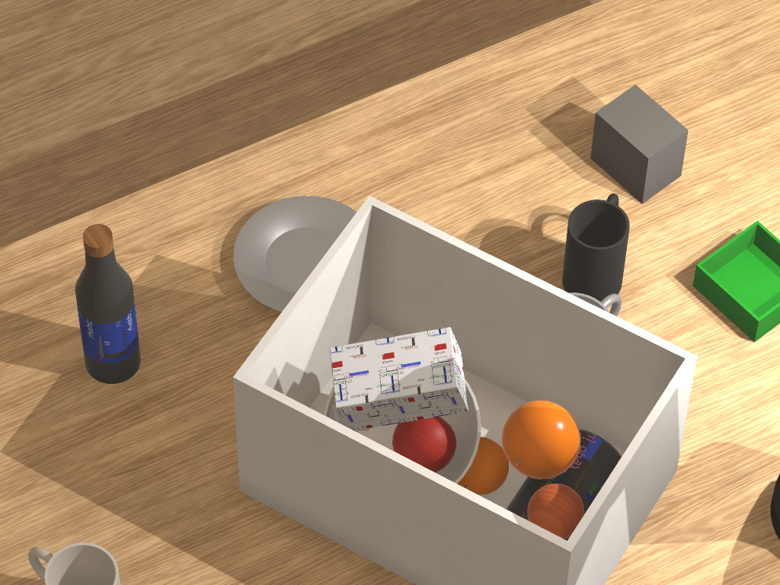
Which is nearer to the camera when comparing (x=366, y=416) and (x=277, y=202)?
(x=366, y=416)

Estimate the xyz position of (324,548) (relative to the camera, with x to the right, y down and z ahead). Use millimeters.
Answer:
(-68, 265, 3009)

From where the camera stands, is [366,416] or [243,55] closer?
[366,416]

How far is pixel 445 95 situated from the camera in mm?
3349

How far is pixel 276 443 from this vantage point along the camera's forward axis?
2922 millimetres

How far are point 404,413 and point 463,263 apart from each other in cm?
16.9

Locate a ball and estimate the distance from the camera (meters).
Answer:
(556, 509), 2.875 meters

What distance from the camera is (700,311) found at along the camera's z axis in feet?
10.44

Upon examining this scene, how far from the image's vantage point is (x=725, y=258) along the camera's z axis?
10.511ft

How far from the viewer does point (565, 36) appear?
340.1cm

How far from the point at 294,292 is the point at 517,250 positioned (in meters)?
0.25

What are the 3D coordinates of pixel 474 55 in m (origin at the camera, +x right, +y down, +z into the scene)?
(0.098, -0.276, 3.383)

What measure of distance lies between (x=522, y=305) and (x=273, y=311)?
1.087 ft

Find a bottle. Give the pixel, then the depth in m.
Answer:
(107, 311), 3.007 m

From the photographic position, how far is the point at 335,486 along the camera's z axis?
2921 millimetres

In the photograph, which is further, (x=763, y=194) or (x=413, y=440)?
(x=763, y=194)

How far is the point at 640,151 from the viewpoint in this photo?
320.0cm

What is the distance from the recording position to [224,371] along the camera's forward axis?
10.274ft

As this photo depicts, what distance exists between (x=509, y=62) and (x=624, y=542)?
0.66 metres
